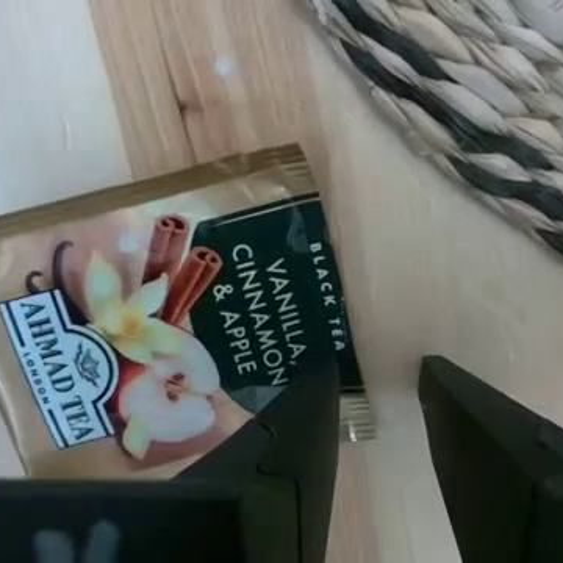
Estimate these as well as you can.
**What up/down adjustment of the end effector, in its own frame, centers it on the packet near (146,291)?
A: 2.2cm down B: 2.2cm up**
B

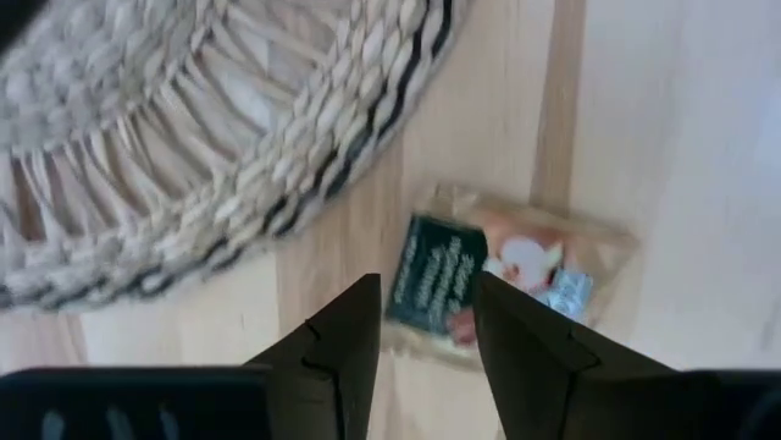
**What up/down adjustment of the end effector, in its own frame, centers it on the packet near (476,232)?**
0.4cm up

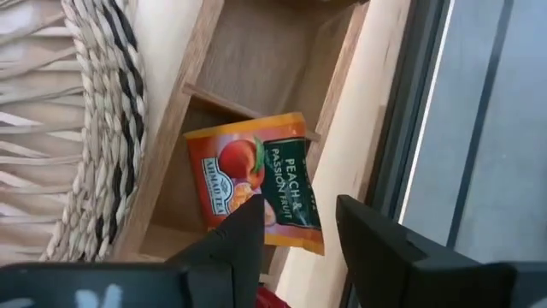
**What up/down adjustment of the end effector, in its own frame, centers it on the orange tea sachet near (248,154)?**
0.6cm up

